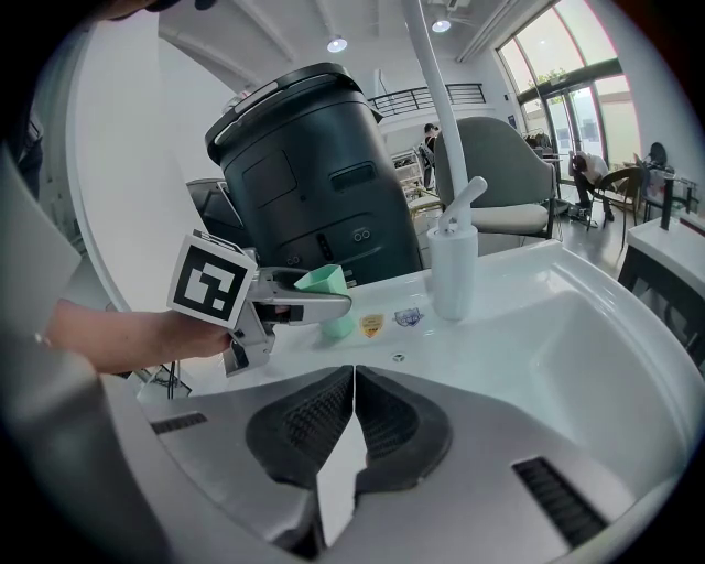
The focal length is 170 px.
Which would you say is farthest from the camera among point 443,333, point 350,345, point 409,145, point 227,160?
point 409,145

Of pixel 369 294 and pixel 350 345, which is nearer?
pixel 350 345

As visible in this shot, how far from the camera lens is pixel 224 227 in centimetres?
61.1

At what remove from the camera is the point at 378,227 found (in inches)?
18.41

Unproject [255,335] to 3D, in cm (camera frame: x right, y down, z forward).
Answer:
(-10.1, 5.3, 14.9)

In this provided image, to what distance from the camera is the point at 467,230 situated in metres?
0.149

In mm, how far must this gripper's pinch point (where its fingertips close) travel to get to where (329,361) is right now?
132

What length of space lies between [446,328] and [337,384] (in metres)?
0.170

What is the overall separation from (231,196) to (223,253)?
53.4 cm

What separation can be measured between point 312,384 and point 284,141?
1.756 feet

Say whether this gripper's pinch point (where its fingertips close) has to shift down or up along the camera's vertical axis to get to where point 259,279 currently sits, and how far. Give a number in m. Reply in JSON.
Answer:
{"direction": "up", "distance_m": 0.057}

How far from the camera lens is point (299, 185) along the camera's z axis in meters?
0.405

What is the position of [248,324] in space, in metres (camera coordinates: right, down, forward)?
(-0.102, 0.040, 0.142)

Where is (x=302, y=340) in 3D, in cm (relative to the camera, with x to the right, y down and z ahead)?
(-8.9, 9.9, 26.9)

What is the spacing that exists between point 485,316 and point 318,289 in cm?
21.7

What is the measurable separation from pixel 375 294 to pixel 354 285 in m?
0.273

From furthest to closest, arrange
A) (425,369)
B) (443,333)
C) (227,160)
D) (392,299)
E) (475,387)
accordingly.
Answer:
(227,160)
(392,299)
(443,333)
(425,369)
(475,387)

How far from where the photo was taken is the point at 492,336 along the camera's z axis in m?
0.159

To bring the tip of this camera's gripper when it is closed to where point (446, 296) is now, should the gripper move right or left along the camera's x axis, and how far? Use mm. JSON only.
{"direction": "right", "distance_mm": 119}

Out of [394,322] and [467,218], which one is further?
[394,322]

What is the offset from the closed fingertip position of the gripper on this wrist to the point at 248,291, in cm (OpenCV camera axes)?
(-9.4, -4.5, 3.5)

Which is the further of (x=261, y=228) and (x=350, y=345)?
(x=261, y=228)

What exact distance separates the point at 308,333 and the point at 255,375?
4.75 inches

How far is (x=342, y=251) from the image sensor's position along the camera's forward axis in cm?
49.7

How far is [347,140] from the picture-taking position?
35.6 centimetres

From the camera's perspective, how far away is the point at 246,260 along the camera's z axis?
0.396 ft

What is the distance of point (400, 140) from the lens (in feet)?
14.035
